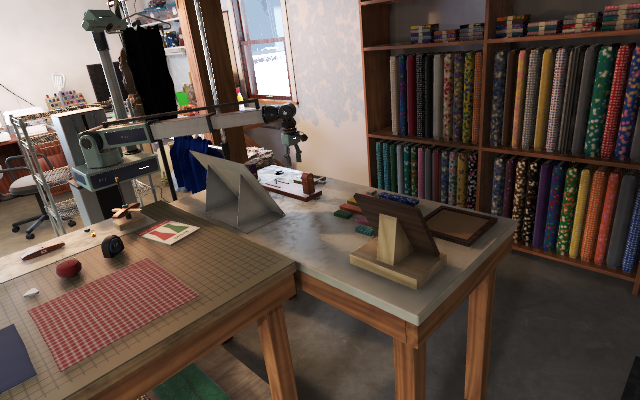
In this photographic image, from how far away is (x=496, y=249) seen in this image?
1.345 m

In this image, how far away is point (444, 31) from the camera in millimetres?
2520

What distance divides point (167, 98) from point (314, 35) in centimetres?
165.2

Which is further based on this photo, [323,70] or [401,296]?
[323,70]

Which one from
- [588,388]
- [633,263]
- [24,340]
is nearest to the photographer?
[24,340]

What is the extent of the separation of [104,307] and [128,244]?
0.408 meters

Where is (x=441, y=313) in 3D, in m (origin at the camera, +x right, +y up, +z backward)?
(0.340, -0.317, -1.129)

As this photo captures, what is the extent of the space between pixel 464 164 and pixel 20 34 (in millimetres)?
5245

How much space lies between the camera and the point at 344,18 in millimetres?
3371

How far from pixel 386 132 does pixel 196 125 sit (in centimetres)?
172.8

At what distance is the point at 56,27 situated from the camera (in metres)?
5.006

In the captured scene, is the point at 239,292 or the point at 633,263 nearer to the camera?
the point at 239,292

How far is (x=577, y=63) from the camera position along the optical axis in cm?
208.8

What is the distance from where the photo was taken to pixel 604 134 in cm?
211.6

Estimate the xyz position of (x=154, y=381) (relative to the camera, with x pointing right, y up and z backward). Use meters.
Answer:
(-0.415, -0.455, -1.013)

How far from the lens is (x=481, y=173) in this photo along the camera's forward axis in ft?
8.668

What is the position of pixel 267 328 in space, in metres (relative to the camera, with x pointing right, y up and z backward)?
(-0.172, -0.422, -1.325)

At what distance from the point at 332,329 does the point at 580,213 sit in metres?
1.568

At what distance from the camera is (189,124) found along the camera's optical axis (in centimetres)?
183.8

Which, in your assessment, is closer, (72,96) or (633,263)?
(633,263)

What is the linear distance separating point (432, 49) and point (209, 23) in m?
1.573

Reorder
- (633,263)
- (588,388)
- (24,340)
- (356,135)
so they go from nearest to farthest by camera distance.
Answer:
1. (24,340)
2. (588,388)
3. (633,263)
4. (356,135)

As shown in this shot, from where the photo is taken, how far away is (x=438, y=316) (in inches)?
44.03
